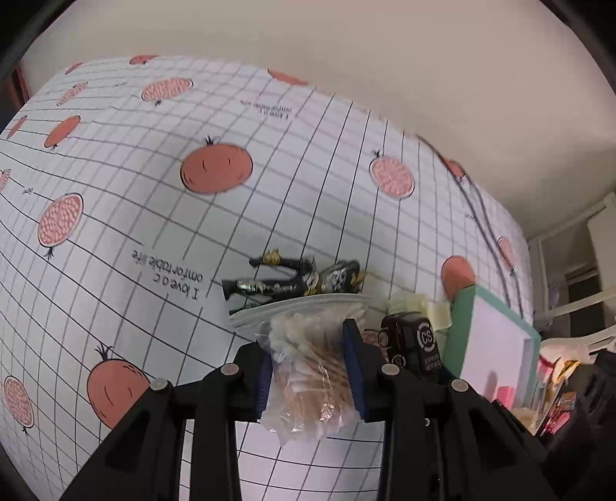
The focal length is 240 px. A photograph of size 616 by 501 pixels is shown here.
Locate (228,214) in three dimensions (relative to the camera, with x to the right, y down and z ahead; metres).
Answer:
(-0.064, -0.042, 0.183)

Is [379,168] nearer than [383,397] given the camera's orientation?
No

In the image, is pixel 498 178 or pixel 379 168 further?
pixel 498 178

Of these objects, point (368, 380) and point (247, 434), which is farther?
point (247, 434)

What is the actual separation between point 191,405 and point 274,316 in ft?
0.187

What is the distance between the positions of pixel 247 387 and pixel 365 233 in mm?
177

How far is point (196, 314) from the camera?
0.505ft

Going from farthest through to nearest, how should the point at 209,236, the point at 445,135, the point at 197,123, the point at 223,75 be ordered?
the point at 445,135, the point at 223,75, the point at 197,123, the point at 209,236

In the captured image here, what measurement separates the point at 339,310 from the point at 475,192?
1.157 ft

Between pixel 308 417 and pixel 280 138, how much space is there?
244 millimetres

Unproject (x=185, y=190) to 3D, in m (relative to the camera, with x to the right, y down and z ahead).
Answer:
(-0.105, -0.065, 0.178)

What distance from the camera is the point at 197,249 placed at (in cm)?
16.8

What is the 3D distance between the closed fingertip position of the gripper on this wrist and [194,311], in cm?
8.4

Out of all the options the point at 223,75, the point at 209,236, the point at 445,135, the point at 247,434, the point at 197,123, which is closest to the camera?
the point at 247,434

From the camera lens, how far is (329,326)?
12.1cm

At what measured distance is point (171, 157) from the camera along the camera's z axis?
0.183 metres

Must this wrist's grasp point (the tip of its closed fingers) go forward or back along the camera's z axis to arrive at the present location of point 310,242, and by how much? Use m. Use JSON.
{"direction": "forward", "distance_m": 0.065}

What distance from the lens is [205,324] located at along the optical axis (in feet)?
0.505

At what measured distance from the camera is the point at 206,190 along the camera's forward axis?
183 millimetres

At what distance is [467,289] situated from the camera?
206 mm

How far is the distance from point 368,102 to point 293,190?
0.259 meters

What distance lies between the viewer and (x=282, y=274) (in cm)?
18.1

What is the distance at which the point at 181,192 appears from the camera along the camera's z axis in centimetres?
17.7

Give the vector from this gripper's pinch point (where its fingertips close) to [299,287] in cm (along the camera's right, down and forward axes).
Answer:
(-0.4, -2.0, 2.1)

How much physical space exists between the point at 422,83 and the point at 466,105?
8.2 centimetres

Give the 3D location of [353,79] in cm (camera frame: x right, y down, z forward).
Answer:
(7.4, -29.6, 28.7)

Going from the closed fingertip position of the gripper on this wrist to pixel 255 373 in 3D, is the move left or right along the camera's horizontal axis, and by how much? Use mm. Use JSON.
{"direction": "left", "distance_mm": 18}
